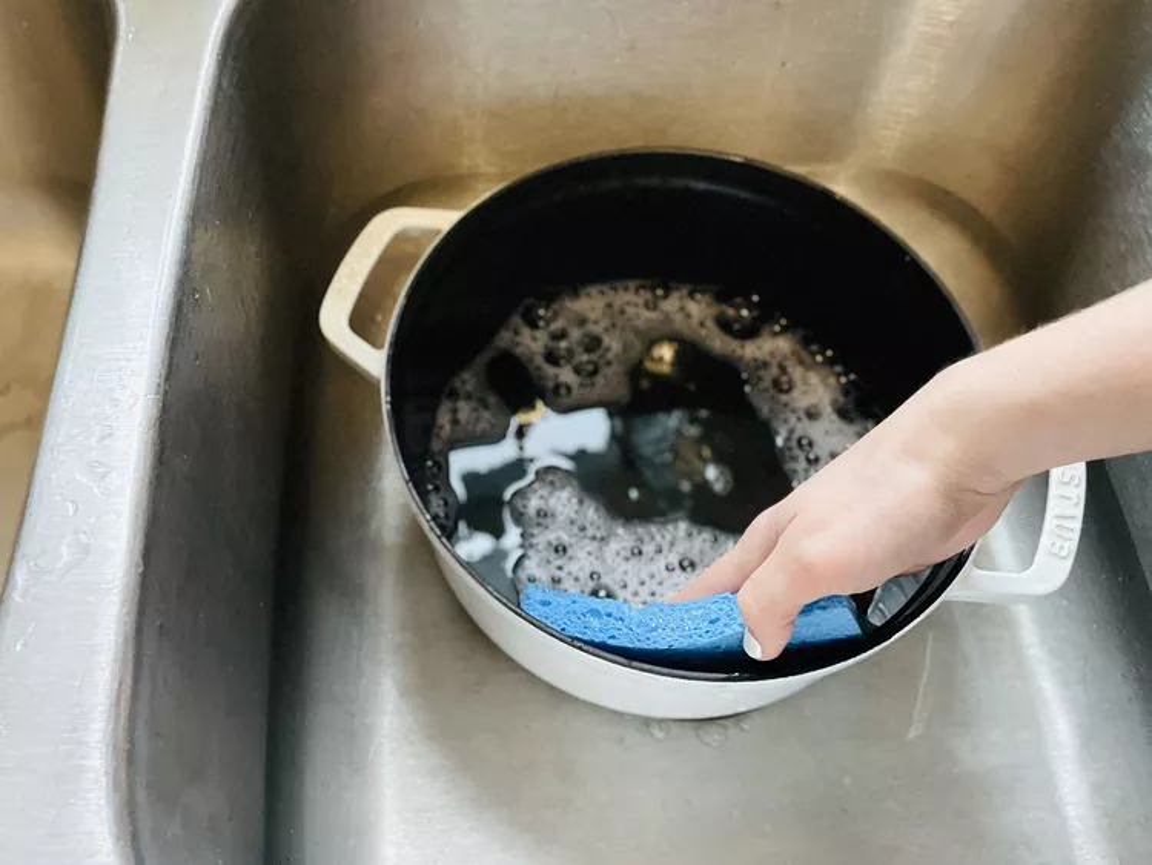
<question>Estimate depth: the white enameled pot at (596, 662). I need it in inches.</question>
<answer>22.5 in</answer>
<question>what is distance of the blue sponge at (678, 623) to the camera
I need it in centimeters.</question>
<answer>58.6 cm</answer>
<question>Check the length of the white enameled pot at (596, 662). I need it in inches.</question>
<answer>12.0 in</answer>
